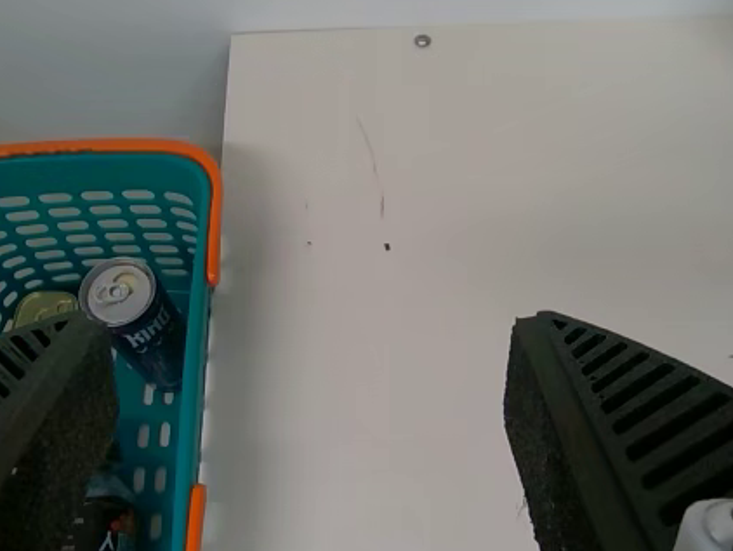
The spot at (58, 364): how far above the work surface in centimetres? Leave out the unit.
34.8
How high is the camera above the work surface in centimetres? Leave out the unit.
44.4
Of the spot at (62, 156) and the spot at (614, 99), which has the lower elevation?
spot at (614, 99)
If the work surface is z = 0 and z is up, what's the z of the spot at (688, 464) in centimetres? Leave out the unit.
35.8
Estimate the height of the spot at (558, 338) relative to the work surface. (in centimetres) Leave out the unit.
34.0
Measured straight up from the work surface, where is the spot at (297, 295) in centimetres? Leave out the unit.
0.0
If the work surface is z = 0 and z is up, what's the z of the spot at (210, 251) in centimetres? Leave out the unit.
6.4
